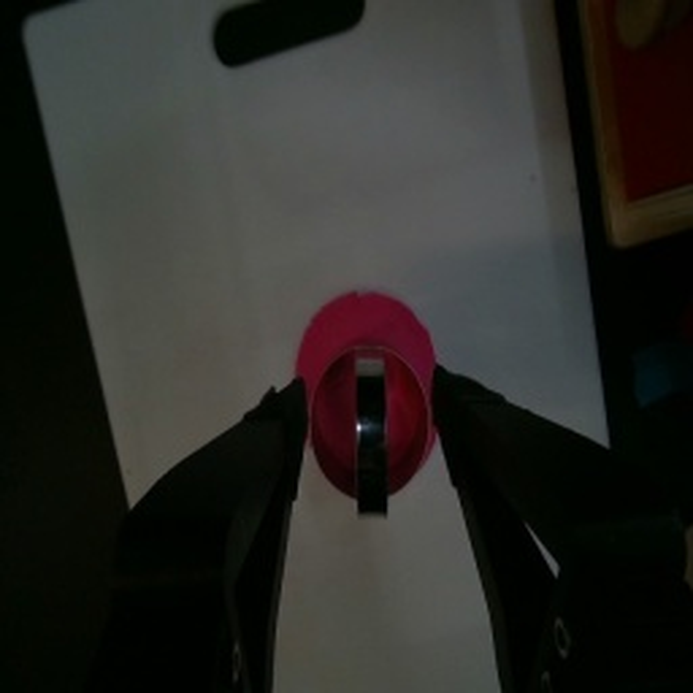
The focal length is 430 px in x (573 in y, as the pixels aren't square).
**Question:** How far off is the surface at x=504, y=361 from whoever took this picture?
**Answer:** 24.1 cm

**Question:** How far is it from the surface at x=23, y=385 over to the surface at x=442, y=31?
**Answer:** 27.4 cm

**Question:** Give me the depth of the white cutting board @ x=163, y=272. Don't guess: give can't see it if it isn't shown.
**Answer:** 23.2 cm

